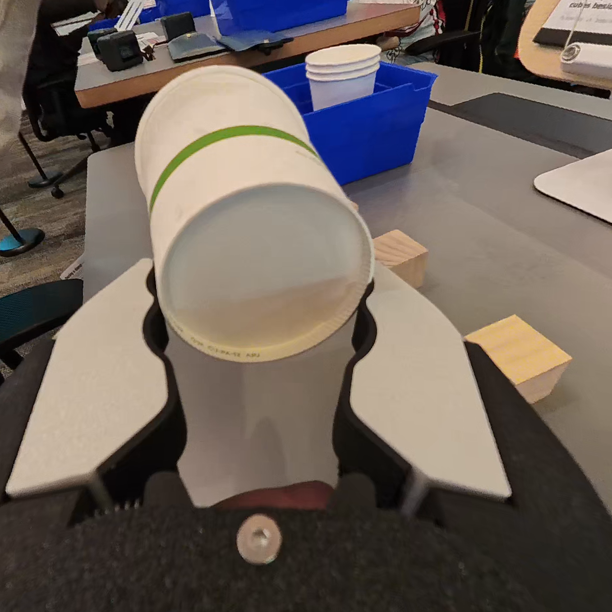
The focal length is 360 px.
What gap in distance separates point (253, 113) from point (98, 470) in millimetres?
109

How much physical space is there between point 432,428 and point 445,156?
1.636 ft

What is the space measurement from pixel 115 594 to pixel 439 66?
96.6 centimetres

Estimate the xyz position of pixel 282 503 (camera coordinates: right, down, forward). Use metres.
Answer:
(-0.017, 0.111, 0.211)

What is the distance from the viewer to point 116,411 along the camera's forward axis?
0.068m

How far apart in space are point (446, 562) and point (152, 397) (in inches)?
2.16

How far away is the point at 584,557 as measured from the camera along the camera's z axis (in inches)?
2.30

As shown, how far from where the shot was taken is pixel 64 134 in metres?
1.875

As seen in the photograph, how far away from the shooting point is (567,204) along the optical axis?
0.395m

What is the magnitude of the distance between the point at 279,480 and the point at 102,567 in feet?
0.617

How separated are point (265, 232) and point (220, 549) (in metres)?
0.067

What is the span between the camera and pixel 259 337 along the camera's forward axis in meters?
0.112

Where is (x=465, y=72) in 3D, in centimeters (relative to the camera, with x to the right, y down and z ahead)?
(30.5, -46.7, 74.3)

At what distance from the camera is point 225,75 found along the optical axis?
0.139 metres

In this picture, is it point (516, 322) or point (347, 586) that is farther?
point (516, 322)

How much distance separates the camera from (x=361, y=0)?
1.036 meters

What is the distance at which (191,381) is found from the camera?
0.270 meters

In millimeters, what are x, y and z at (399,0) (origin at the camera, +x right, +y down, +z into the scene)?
(252, -869, 1027)

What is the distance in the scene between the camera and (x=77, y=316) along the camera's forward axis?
89 mm
